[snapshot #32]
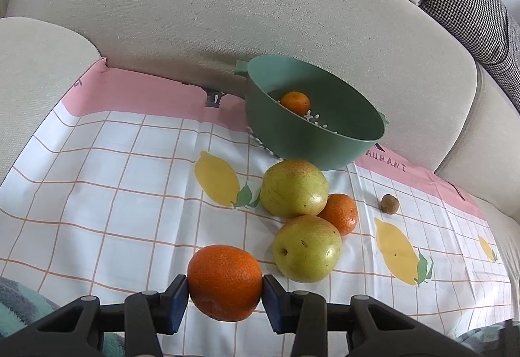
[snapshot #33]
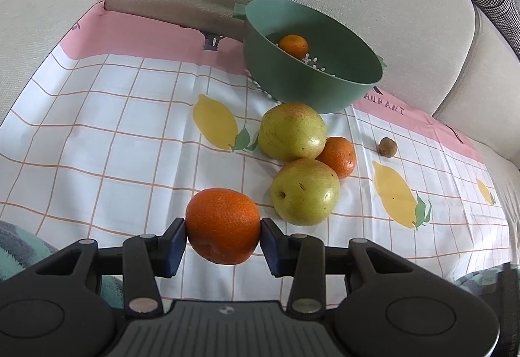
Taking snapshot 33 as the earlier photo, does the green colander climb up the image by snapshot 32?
no
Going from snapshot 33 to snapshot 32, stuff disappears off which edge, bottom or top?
bottom
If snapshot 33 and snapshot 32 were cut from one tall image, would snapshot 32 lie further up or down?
up
